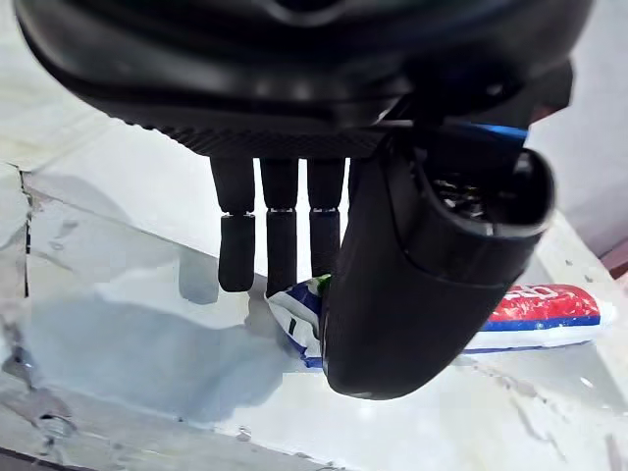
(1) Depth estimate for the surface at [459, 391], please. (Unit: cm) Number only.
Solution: 19.0
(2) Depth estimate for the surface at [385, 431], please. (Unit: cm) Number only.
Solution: 15.1
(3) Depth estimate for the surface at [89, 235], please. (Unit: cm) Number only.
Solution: 14.1
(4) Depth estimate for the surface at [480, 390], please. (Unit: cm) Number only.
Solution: 19.9
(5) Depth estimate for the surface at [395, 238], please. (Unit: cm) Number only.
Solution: 5.1
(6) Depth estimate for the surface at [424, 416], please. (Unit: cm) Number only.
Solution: 16.7
